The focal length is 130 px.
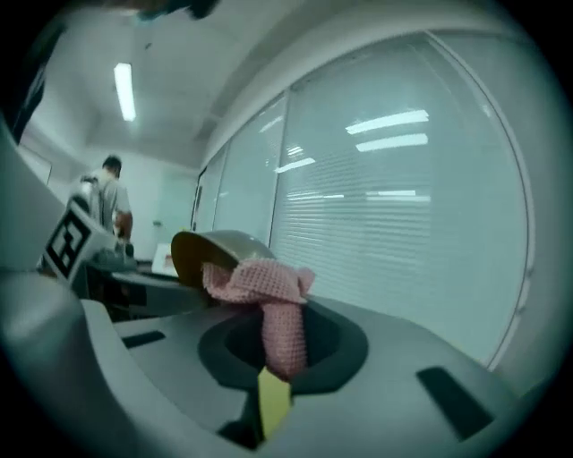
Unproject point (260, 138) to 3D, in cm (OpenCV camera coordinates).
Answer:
(-20.8, -71.5, 97.4)

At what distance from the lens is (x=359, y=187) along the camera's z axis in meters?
0.452

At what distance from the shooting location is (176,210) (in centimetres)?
251.8

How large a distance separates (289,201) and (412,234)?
53.9cm

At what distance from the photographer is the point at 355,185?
1.517 ft

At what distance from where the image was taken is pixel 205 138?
2753 millimetres

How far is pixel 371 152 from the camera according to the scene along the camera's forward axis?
16.64 inches

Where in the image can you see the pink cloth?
[264,284]

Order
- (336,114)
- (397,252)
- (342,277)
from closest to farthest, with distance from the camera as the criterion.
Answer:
(397,252) < (342,277) < (336,114)

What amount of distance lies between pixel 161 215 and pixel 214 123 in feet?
7.451

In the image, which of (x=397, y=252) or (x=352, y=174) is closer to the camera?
(x=397, y=252)

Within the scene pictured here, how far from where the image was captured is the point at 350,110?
477mm

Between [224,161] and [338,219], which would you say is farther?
[224,161]

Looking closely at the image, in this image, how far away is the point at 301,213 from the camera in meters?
0.630

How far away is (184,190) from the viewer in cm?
261.8

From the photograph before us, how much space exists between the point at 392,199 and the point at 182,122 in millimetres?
3807

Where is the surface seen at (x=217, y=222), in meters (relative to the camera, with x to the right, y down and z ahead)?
(-0.784, -0.043, 1.426)

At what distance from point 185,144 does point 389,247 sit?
13.371 ft
